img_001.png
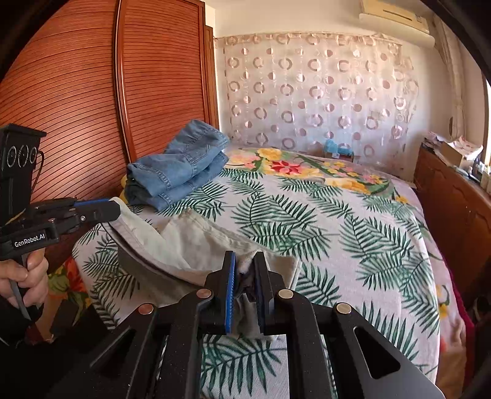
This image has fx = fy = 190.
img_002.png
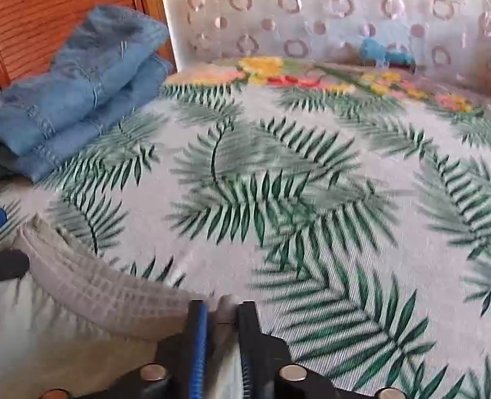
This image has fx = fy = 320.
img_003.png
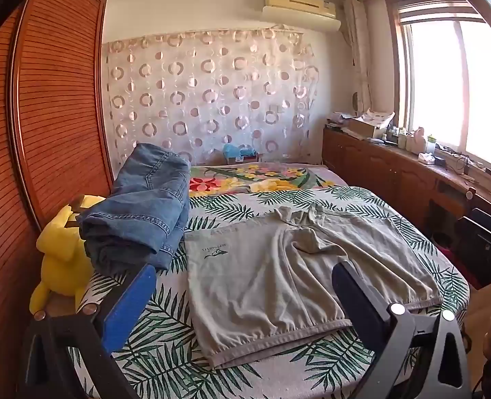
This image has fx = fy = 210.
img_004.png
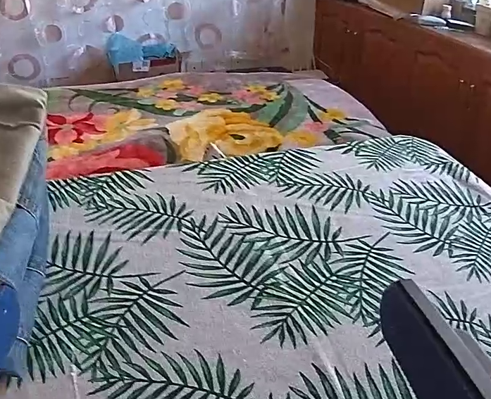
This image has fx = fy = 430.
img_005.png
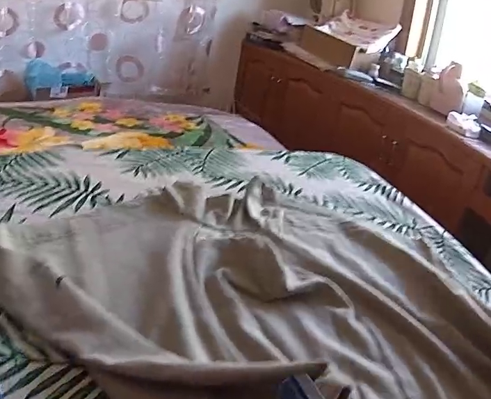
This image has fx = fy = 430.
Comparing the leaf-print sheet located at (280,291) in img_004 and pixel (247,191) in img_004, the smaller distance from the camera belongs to the leaf-print sheet located at (280,291) in img_004.
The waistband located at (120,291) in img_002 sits 152 mm from the camera.
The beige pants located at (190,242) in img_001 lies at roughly 270 mm from the camera.
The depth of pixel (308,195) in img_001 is 406 mm.
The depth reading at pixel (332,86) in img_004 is 1544 mm.
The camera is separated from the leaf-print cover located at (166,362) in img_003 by 166 mm.
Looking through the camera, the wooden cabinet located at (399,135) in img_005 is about 1528 mm away.
